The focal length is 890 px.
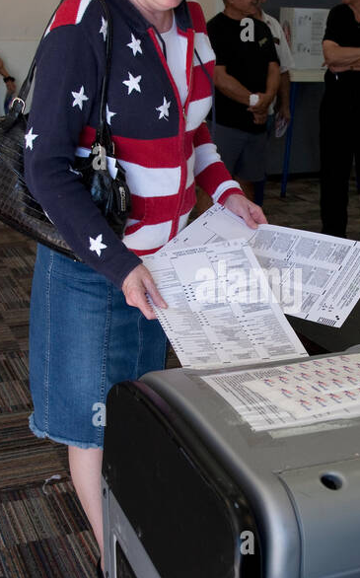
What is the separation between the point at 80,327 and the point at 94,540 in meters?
1.01

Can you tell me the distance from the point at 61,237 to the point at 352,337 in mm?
528

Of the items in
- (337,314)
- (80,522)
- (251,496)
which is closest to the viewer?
(251,496)

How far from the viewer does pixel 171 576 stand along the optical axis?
91cm

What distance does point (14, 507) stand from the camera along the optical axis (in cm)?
254

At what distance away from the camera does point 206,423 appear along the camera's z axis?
0.86m

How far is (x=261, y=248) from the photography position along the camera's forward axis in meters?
1.42

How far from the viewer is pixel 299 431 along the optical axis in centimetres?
84

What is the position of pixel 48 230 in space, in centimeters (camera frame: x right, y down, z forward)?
(-21, -9, 147)

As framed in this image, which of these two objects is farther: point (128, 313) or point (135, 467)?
point (128, 313)

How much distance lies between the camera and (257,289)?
127cm

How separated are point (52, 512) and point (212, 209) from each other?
4.47 feet

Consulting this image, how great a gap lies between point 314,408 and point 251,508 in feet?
0.57

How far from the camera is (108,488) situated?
1.13 metres

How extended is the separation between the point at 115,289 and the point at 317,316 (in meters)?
0.38

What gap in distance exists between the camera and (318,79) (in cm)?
669

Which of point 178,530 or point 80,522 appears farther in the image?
point 80,522

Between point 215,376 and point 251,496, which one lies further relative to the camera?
point 215,376

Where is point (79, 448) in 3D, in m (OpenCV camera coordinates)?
(-0.18, 0.30, 1.65)

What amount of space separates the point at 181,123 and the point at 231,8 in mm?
3239

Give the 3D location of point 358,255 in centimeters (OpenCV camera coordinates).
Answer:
(27, -5, 135)

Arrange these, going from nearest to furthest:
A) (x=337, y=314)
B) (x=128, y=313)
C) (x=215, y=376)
(x=215, y=376) → (x=337, y=314) → (x=128, y=313)

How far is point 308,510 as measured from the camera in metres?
0.74
